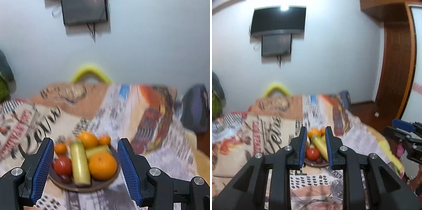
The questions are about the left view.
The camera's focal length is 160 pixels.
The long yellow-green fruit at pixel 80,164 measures 37 mm across.
